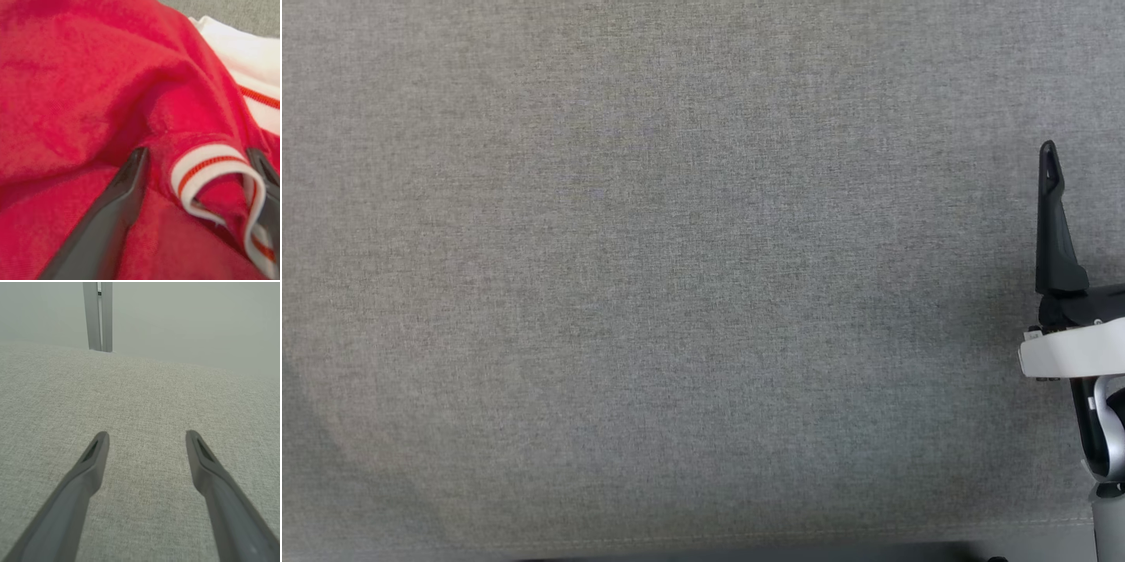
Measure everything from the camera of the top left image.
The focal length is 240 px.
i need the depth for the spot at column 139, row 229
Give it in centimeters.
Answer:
8.7 centimeters
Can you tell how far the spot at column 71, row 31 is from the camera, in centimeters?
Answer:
9.9 centimeters
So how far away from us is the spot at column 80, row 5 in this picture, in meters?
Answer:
0.098 meters
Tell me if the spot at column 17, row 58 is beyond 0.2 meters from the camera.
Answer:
no
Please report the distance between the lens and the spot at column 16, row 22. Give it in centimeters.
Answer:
9.5 centimeters
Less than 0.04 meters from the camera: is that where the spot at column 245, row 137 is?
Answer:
no
